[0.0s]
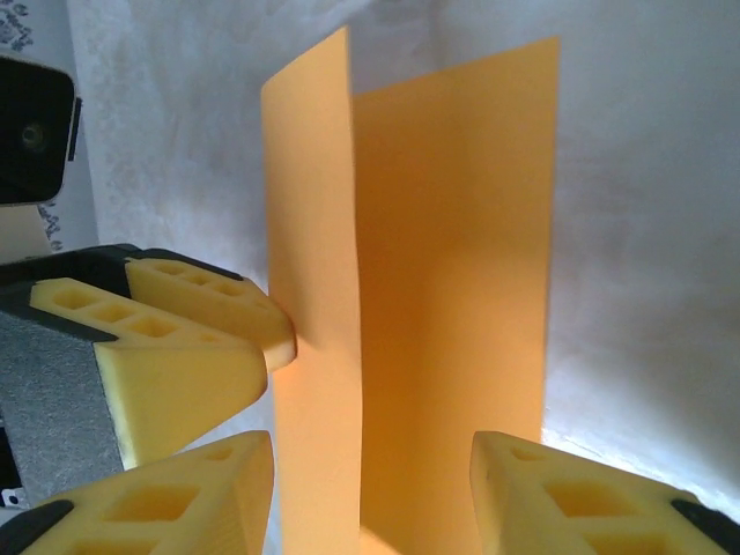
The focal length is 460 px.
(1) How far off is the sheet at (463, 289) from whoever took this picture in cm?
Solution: It's roughly 13.5 centimetres from the lens.
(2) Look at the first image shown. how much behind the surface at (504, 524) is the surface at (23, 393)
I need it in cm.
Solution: Roughly 3.6 centimetres.
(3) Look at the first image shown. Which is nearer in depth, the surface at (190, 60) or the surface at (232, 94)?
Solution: The surface at (232, 94) is closer to the camera.
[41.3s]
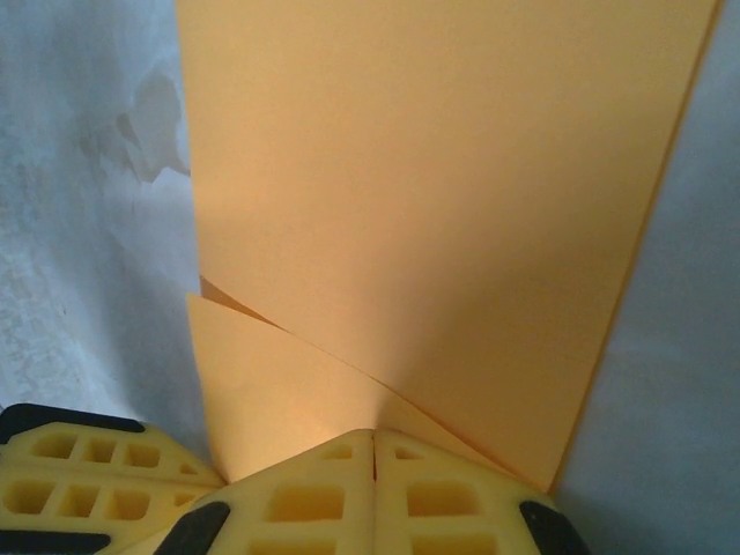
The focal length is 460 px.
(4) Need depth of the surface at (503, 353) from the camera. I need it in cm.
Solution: The depth is 7.0 centimetres.
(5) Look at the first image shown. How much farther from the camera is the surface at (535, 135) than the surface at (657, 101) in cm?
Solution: Around 2.1 centimetres deeper.
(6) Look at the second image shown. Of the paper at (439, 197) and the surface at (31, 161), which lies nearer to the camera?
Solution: That would be the paper at (439, 197).
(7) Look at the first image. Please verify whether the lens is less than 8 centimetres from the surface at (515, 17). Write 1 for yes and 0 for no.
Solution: 0
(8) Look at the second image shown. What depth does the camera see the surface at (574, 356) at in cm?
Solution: Estimated at 6.2 centimetres.
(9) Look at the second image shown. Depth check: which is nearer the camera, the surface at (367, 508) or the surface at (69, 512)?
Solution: That's the surface at (367, 508).
